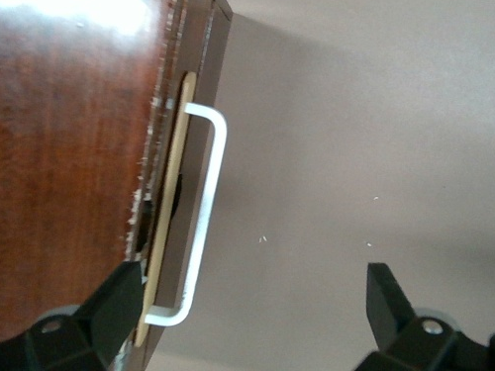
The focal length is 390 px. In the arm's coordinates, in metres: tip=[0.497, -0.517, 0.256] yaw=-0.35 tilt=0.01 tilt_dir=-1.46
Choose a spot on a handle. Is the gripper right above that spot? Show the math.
Handle: pixel (159, 316)
Spot straight below the gripper: (267, 170)
Error right in the image ~ -0.078 m
Error up in the image ~ -0.078 m
Image right, in the arm's axes = (cos(yaw), sin(yaw)) = (cos(-0.35), sin(-0.35)) = (0.939, -0.343)
Image up, in the arm's axes = (-sin(yaw), cos(yaw)) = (0.343, 0.939)
Move = error right * image right + error up * image up = -0.078 * (0.939, -0.343) + (-0.078) * (0.343, 0.939) = (-0.100, -0.046) m
Target = tip + move = (0.497, -0.517) + (-0.100, -0.046) = (0.397, -0.563) m
Length of the move = sqrt((-0.100)**2 + (-0.046)**2) = 0.110 m
Lined up (within 0.02 m)? 0.110 >= 0.02, so no
